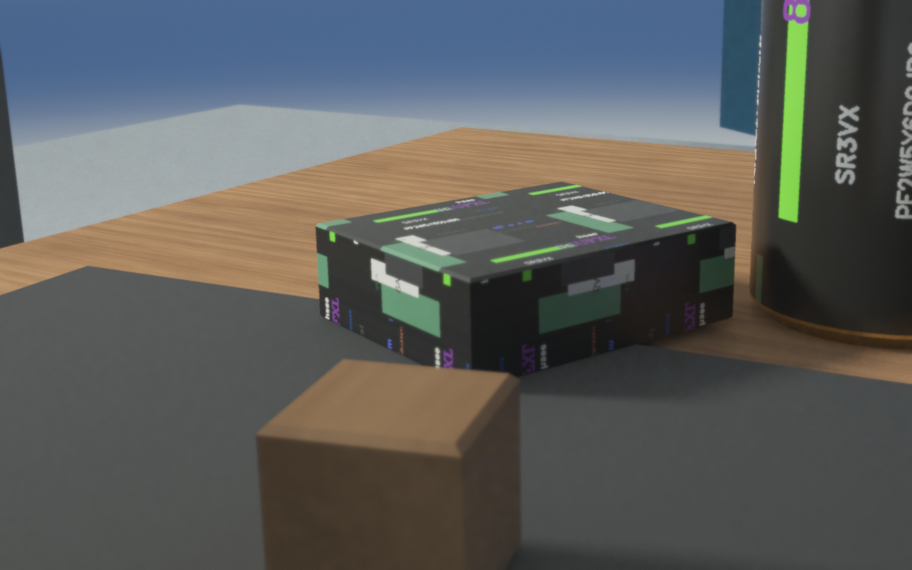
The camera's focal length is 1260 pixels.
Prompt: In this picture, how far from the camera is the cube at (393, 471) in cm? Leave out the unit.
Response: 18.4

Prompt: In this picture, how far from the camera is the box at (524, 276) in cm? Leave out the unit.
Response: 29.3

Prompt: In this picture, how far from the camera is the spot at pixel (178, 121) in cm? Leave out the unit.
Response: 589.6

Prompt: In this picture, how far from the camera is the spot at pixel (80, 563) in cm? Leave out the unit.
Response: 21.6

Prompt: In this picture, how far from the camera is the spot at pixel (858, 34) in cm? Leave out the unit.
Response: 30.0

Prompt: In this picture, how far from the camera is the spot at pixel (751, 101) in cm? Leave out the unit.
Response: 515.8

